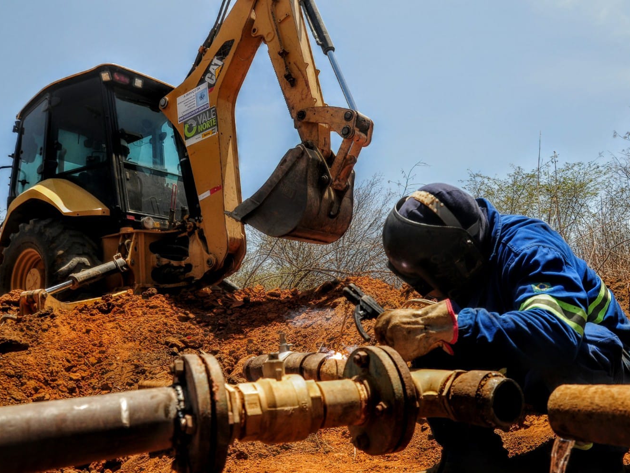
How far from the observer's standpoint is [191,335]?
5510mm

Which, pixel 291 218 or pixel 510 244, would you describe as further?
pixel 291 218

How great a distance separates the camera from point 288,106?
5765 mm

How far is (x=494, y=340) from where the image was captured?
79.5 inches

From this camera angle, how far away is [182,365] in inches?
58.6

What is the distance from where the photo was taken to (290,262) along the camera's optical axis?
9446 millimetres

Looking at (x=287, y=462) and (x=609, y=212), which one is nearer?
(x=287, y=462)

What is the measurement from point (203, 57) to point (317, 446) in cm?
459

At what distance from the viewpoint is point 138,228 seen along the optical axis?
648 cm

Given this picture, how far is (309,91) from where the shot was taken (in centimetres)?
559

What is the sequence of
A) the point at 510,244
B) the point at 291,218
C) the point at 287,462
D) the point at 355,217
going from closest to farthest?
the point at 510,244 → the point at 287,462 → the point at 291,218 → the point at 355,217

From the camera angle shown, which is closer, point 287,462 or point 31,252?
point 287,462

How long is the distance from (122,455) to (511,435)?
2.94 meters

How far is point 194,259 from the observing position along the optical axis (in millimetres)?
6312

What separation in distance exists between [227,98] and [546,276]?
4.89m

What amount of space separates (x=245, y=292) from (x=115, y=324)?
203cm

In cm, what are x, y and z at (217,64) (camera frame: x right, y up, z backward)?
(-108, 190, -629)

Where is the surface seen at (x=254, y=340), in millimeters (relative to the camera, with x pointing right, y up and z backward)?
(-567, -970, -5284)

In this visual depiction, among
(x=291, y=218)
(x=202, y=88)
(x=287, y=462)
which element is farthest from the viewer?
(x=202, y=88)

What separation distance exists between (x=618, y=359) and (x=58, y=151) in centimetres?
653

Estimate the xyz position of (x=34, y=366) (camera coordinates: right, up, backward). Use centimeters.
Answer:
(-219, -101, -438)

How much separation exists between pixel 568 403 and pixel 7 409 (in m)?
1.31

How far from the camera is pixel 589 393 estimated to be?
1.39 metres
